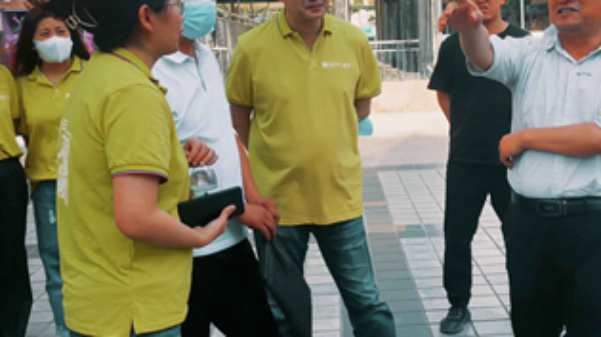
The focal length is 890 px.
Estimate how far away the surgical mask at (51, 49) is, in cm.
369.0
